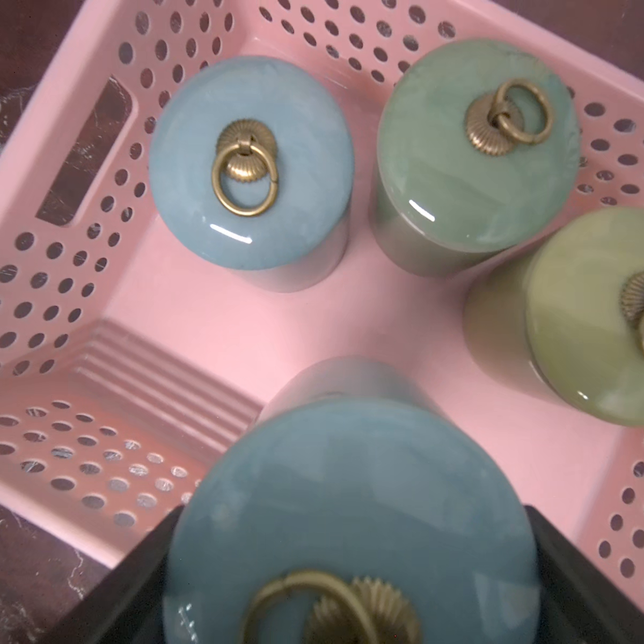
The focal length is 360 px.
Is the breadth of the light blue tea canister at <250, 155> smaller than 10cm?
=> yes
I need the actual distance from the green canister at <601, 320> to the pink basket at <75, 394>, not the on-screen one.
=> 26.9cm
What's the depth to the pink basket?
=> 21.4cm
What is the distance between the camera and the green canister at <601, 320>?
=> 13.0cm
